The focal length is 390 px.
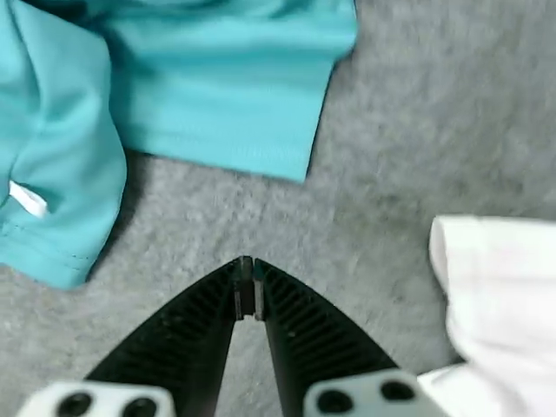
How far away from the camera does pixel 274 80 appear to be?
19.3 cm

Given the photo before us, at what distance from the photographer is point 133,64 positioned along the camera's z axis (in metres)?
0.187

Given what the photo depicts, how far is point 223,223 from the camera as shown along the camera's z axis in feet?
0.657

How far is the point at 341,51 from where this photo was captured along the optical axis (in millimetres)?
183

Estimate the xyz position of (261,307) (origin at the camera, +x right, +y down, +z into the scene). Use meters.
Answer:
(-0.002, 0.031, 0.119)

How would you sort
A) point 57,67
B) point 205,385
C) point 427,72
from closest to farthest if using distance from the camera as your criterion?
point 205,385 < point 57,67 < point 427,72

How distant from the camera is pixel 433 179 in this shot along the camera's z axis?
0.197 m

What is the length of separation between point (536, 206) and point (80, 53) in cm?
22.1

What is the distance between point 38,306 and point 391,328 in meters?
0.183

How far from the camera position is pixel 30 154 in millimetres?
161

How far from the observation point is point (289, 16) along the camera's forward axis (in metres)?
0.179

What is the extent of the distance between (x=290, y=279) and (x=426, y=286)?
0.368 ft

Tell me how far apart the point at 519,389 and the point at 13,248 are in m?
0.262

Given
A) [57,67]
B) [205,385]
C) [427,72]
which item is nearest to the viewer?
[205,385]

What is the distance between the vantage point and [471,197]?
0.198 m

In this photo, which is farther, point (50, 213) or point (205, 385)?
point (50, 213)

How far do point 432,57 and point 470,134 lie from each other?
0.137 ft

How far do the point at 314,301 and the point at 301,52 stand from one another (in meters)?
0.124

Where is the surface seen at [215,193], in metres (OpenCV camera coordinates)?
(-0.026, -0.005, 0.199)

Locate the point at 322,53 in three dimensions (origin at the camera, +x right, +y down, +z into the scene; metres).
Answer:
(0.026, -0.070, 0.185)

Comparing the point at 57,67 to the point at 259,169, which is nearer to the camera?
the point at 57,67

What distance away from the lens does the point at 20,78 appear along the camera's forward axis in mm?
150

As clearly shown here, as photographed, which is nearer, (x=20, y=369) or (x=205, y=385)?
(x=205, y=385)
